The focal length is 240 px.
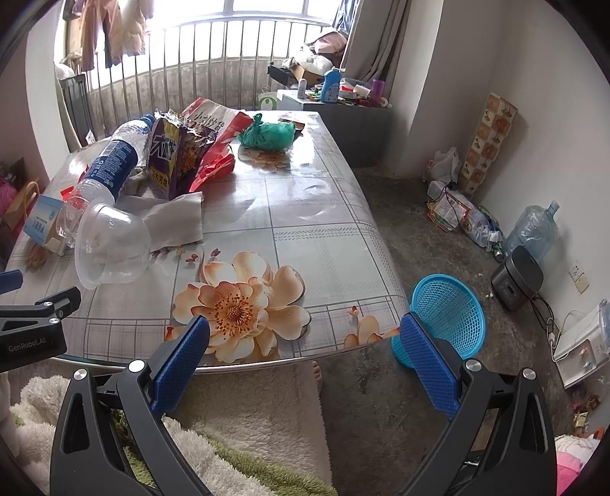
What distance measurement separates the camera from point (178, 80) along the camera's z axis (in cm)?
157.3

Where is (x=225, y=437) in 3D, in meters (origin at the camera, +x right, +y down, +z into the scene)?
(-0.059, 0.142, 0.131)

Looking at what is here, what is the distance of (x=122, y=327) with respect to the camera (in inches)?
6.08

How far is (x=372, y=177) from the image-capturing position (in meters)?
1.334

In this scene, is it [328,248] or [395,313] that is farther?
[328,248]

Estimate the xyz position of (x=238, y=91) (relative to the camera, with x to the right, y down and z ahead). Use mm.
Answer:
(-640, -1617, 1896)

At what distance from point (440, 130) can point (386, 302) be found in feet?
4.848

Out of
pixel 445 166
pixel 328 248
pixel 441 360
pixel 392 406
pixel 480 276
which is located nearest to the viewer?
pixel 441 360

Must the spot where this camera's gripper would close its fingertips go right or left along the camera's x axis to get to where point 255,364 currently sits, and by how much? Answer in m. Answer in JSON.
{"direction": "left", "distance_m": 0.037}

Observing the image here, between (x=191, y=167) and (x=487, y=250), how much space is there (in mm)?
1403

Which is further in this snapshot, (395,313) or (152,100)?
(152,100)

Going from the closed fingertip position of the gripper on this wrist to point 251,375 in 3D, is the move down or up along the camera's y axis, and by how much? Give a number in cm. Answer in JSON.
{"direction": "down", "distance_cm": 6.6}

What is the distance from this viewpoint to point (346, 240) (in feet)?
0.833

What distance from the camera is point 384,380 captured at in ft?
1.934

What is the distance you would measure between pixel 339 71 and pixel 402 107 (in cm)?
51.6

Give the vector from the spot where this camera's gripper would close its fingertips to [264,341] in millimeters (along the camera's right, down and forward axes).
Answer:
(-31, 32, 43)

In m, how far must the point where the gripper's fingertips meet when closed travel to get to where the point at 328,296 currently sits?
0.078

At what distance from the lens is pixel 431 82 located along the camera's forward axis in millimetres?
901

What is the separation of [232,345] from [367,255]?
161 mm

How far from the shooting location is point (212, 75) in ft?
5.488

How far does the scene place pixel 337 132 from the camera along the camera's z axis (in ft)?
3.667

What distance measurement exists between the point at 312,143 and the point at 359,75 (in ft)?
4.118

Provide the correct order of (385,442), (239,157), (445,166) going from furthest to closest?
(445,166), (385,442), (239,157)

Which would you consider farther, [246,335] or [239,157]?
[239,157]

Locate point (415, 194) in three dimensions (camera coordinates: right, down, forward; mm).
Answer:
(684, -349, 1276)

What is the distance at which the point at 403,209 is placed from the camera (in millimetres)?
1151

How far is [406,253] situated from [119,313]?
98.6cm
